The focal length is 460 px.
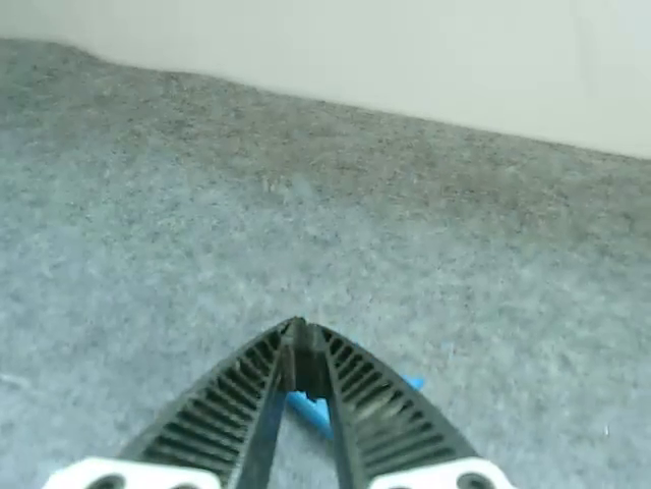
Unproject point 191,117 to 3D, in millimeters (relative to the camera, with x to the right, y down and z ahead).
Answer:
(-91, -79, 287)

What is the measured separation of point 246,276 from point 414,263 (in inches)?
2.94

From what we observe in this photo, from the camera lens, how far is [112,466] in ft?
0.210

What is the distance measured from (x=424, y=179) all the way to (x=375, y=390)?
17.8cm

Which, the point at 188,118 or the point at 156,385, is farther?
the point at 188,118

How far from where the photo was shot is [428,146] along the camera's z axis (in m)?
0.277

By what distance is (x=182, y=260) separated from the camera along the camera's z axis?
7.93 inches

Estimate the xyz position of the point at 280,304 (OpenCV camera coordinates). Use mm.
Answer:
(-23, 24, 187)

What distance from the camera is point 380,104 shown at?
0.306m

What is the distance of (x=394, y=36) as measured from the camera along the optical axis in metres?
0.276

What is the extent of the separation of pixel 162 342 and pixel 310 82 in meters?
0.207

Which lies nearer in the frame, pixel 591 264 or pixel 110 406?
pixel 110 406

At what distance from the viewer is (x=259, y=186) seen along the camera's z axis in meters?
0.241

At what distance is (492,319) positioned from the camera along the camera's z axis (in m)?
0.187

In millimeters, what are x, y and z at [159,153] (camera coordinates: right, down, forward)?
(-100, -52, 259)

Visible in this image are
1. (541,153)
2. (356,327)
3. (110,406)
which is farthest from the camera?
(541,153)

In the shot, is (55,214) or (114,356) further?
(55,214)

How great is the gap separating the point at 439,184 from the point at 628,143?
0.128 metres

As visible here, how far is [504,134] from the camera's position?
29.1 centimetres

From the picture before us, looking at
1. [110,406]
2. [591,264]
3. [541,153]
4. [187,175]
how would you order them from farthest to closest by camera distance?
[541,153], [187,175], [591,264], [110,406]

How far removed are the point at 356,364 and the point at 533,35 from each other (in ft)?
0.766

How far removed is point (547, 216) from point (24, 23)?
393 mm

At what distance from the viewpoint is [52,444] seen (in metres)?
0.144
